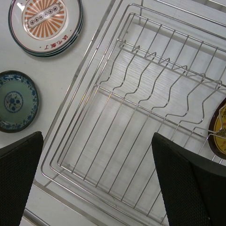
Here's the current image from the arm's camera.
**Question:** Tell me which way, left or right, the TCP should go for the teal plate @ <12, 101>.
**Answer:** I'm going with left.

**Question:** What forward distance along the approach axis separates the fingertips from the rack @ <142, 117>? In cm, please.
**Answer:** That'd be 16.8cm.

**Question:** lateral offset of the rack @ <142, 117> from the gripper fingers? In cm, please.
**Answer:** My estimate is 8.7cm right.

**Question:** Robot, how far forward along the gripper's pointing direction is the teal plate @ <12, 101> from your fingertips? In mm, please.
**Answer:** That'd be 230mm.

